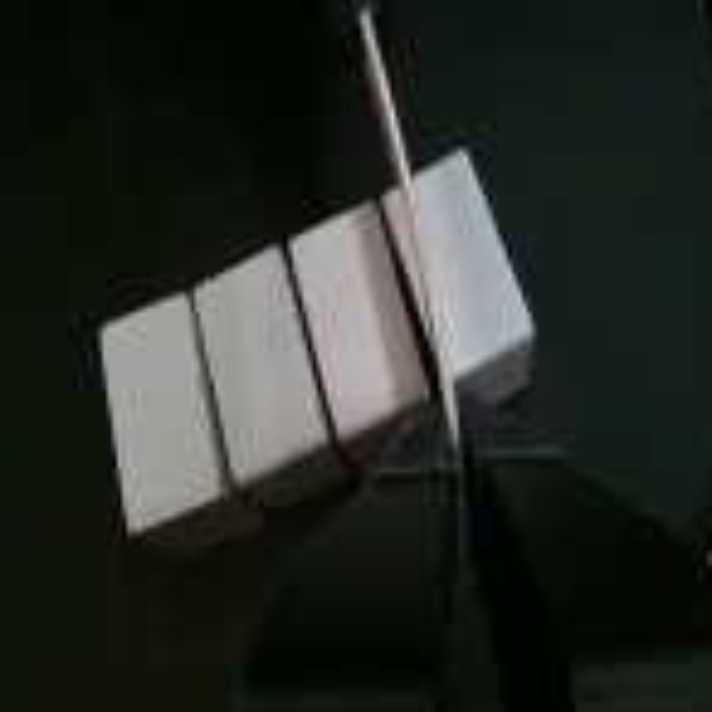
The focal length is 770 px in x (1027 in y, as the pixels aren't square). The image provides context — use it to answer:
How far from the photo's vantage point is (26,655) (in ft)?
0.706

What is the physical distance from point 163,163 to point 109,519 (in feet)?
0.280

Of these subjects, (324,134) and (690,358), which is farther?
(324,134)

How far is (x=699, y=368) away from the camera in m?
0.203

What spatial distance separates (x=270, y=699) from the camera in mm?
73

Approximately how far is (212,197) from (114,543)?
83 mm

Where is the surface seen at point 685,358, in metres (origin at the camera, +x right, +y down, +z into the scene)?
(0.091, 0.001, 0.204)

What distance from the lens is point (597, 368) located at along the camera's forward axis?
0.680ft

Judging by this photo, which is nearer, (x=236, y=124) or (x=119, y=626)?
(x=119, y=626)

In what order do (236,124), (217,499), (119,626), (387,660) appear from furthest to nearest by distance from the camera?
(236,124), (119,626), (217,499), (387,660)

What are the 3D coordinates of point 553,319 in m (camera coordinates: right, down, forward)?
(0.056, -0.008, 0.213)

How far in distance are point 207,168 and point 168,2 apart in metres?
0.053

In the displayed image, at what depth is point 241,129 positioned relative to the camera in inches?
9.72

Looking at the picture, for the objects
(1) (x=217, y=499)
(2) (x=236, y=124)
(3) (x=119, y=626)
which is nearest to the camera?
(1) (x=217, y=499)

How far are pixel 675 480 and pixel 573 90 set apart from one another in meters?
0.094

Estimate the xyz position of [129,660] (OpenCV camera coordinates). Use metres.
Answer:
(-0.060, 0.061, 0.210)

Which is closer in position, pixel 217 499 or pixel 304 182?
pixel 217 499

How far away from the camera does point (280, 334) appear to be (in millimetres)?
179

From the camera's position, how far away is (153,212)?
245mm

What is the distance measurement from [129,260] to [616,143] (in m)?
0.151

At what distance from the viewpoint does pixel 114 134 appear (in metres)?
0.255

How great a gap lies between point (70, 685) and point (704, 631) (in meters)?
0.183

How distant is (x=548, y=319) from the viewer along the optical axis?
0.214 metres
